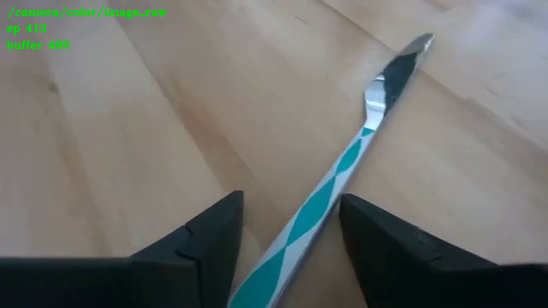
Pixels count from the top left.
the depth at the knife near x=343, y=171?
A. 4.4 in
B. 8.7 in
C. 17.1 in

A

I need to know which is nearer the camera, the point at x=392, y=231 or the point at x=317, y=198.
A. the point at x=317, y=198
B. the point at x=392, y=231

B

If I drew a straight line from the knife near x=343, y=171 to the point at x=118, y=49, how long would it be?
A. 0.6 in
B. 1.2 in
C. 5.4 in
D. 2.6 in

C

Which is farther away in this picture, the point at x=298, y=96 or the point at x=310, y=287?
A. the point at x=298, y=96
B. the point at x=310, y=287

A

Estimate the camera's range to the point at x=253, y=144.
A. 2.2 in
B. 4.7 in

B

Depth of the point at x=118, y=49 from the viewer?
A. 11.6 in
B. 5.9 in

B

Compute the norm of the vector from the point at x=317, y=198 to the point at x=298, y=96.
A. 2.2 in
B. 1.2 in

A

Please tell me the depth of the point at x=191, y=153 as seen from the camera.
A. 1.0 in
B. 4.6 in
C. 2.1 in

B

